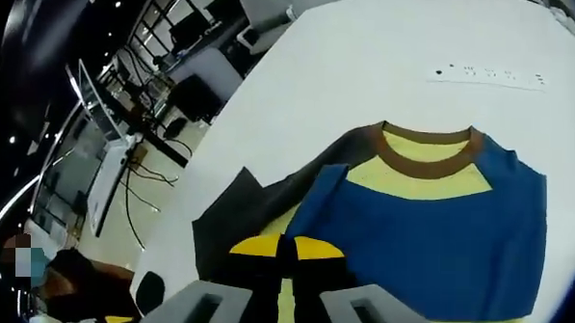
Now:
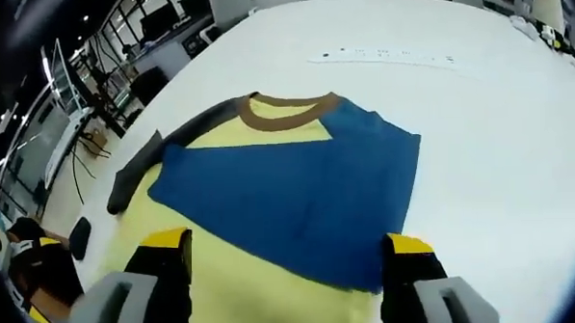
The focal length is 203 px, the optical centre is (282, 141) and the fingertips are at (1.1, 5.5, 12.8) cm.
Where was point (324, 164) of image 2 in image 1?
[494, 221]
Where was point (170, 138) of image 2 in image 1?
[293, 184]
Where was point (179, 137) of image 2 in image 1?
[302, 182]
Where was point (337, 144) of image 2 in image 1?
[499, 195]
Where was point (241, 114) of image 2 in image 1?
[379, 152]
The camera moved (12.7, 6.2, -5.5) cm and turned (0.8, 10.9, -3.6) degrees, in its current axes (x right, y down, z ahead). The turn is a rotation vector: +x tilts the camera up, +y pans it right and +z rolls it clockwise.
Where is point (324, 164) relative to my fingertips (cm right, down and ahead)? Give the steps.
Same point in image 1: (494, 221)
Lens distortion: too large to triangulate
Depth by eye ≈ 18.9 cm
Right of the camera = (x - centre x) × depth / focal length = (324 - 282) × 18.9 / 203 = 3.9 cm
Down from the camera = (y - centre y) × depth / focal length = (164 - 141) × 18.9 / 203 = 2.1 cm
From the fingertips = (right, down, depth) - fingertips = (3.9, 2.1, 18.9) - (1.1, 5.5, 12.8) = (2.8, -3.4, 6.1) cm
Between the fingers? no
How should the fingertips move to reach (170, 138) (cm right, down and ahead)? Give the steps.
Same point in image 1: (293, 184)
Lens distortion: too large to triangulate
Depth by eye ≈ 27.5 cm
Right of the camera ≈ -16.9 cm
Down from the camera ≈ -0.5 cm
From the fingertips = (right, down, depth) - fingertips = (-16.9, -0.5, 27.5) - (1.1, 5.5, 12.8) = (-18.0, -6.0, 14.7) cm
Between the fingers? no
